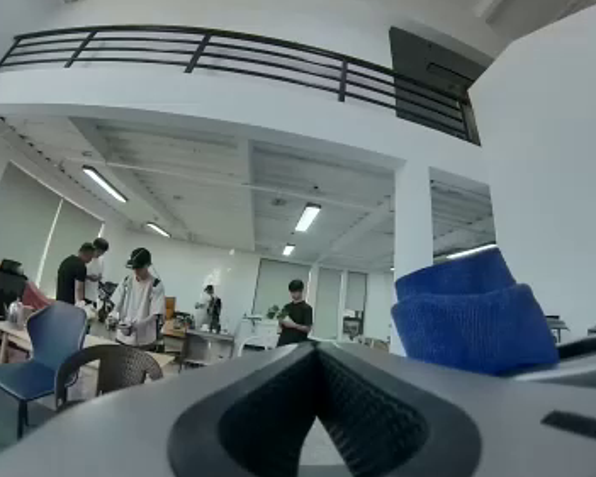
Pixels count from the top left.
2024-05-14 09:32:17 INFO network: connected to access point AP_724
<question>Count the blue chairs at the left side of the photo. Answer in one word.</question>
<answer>One</answer>
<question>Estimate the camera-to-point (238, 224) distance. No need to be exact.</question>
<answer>5.2 m</answer>
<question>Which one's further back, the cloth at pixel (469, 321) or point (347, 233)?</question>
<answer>Point (347, 233)</answer>
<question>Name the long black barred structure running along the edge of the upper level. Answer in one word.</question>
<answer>Railing</answer>
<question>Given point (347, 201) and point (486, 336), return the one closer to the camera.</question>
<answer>Point (486, 336)</answer>
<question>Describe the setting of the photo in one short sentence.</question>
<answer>It is an indoor workspace with white walls, an upper level and several people standing around.</answer>
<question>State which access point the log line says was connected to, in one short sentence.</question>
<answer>The log line says the connection was to access point AP_724.</answer>
